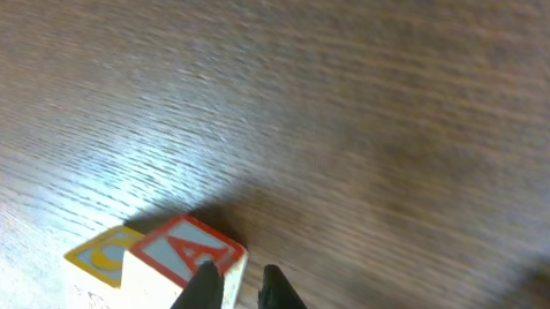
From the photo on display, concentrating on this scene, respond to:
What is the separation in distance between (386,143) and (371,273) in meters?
0.039

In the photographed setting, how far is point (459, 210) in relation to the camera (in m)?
0.097

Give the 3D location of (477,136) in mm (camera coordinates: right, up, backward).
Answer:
(46, 4, -90)

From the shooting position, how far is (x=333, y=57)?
99mm

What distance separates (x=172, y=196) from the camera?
139 mm

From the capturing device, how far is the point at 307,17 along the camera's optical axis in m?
0.099

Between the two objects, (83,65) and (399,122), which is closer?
(399,122)

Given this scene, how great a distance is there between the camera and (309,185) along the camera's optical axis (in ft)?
0.369

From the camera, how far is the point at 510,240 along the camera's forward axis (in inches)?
3.69

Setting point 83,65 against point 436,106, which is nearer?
point 436,106

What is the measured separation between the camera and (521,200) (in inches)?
3.55

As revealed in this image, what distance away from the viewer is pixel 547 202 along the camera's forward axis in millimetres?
88

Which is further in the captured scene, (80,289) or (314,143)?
(80,289)

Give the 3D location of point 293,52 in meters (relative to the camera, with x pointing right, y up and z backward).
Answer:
(0.005, 0.028, -0.103)

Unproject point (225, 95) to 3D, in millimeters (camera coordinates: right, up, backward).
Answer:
(-16, 19, -116)

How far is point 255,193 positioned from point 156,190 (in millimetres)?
45

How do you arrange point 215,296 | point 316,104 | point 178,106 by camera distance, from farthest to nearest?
point 178,106
point 316,104
point 215,296

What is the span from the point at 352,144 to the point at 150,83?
0.073 m

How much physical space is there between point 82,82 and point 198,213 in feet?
0.236

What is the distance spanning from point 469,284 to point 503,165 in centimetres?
3.3

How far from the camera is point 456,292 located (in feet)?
0.337

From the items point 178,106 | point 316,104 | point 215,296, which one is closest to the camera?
point 215,296
